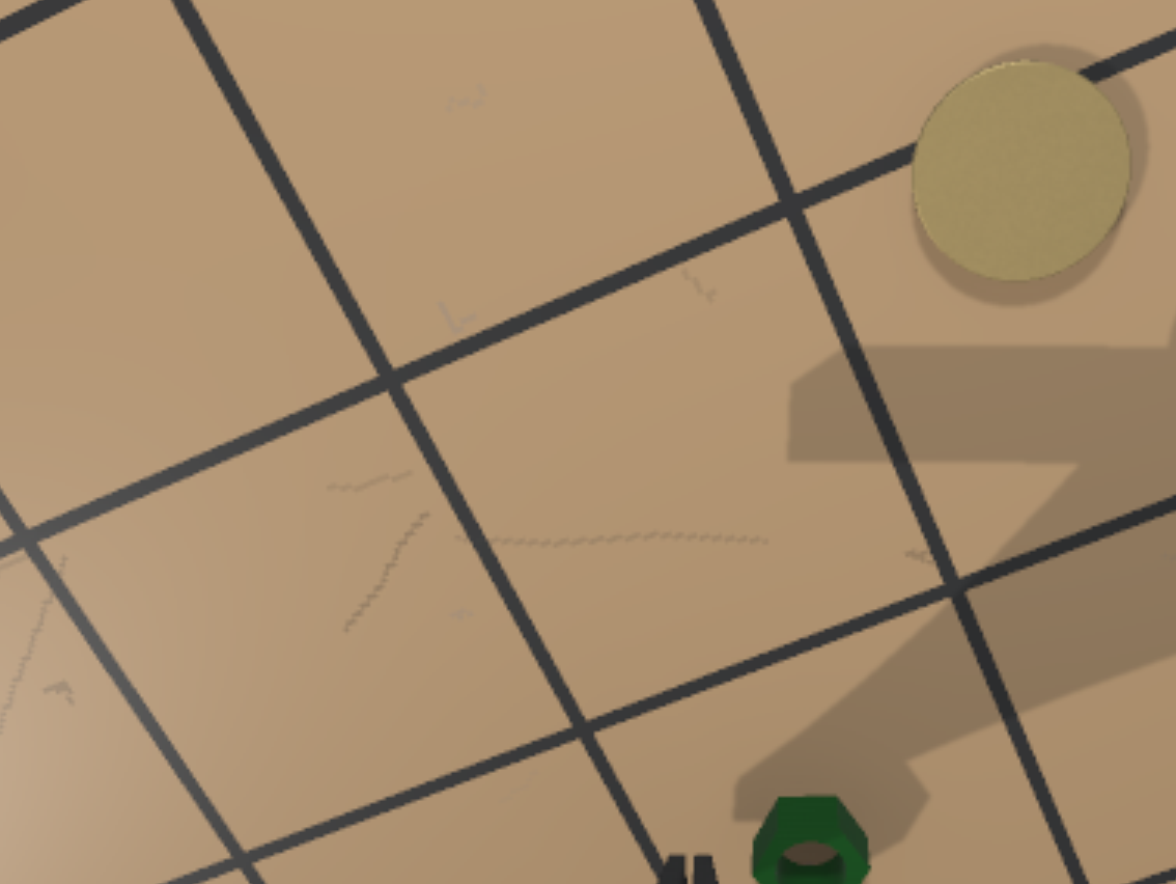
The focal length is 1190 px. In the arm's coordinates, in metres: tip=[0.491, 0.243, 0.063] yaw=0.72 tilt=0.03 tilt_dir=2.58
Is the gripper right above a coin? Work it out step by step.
Coin: pixel (1022, 169)
Spot straight below the gripper: (694, 838)
Gap right in the image ~ 0.037 m
Gap up in the image ~ 0.086 m
Image right, in the arm's axes = (cos(yaw), sin(yaw)) = (cos(0.72), sin(0.72)) = (0.752, 0.659)
Image up, in the arm's axes = (-sin(yaw), cos(yaw)) = (-0.659, 0.752)
Move = gap right * image right + gap up * image up = 0.037 * (0.752, 0.659) + 0.086 * (-0.659, 0.752) = (-0.029, 0.089) m
Goal = tip + move = (0.491, 0.243) + (-0.029, 0.089) = (0.462, 0.332) m
Length of the move = sqrt((-0.029)**2 + 0.089**2) = 0.094 m
Lined up (within 0.02 m)? 0.094 >= 0.02, so no
